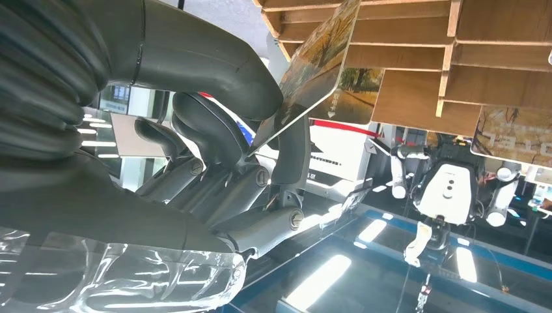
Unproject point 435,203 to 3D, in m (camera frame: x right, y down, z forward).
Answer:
(1.028, 0.279, 1.791)

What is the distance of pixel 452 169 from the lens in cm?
171.5

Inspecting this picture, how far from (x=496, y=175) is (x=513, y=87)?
2.04 metres

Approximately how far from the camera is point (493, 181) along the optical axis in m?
1.78

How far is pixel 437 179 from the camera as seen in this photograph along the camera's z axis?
1.77 metres

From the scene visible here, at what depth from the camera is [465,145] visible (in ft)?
5.72

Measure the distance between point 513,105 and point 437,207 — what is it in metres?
1.90

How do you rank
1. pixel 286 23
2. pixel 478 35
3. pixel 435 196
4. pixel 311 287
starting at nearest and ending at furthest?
pixel 478 35 < pixel 286 23 < pixel 435 196 < pixel 311 287

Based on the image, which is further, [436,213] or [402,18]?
[436,213]

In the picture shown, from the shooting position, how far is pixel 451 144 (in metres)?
1.77

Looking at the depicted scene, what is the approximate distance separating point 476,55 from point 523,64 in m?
0.02

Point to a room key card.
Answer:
[312,72]

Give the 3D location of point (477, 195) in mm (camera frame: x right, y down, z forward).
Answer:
(1261, 218, 1732)

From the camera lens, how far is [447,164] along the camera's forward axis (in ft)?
5.67

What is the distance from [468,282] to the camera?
3.48m

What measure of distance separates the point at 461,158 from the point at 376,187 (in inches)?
166.80

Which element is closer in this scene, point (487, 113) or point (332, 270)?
point (487, 113)

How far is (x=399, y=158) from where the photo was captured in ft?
6.63
